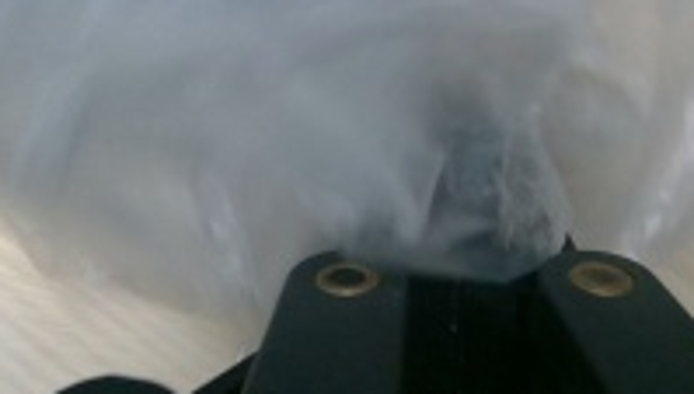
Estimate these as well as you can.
The surface at x=395, y=326 — depth, in centimeters? A rough figure will do. Write numbers in words. Answer: seven centimetres
The surface at x=179, y=266 — depth, in centimeters? A rough figure will do. Write numbers in words. Answer: nine centimetres
The surface at x=151, y=353 — depth, in centimeters? A rough figure will do. Write numbers in words. Answer: ten centimetres
